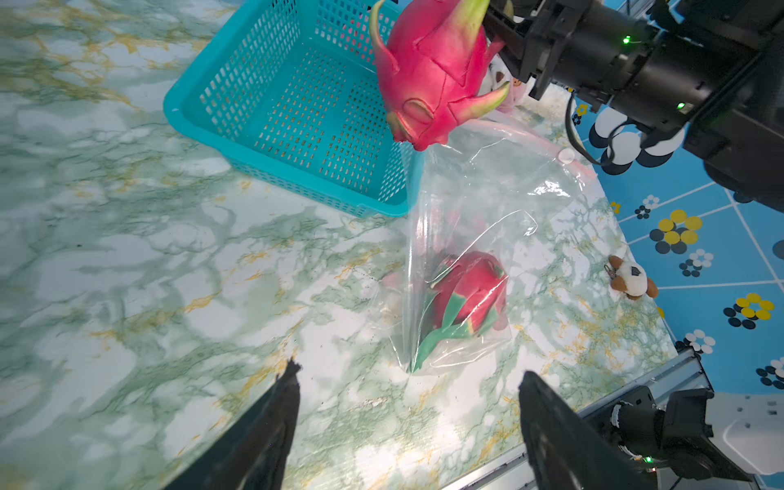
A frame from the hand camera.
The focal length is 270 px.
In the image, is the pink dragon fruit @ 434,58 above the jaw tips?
yes
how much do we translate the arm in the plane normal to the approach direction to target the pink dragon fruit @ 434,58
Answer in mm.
23 millimetres to the right, then 104 millimetres up
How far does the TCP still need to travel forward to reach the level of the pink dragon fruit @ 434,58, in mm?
189 millimetres
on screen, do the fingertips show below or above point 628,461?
above
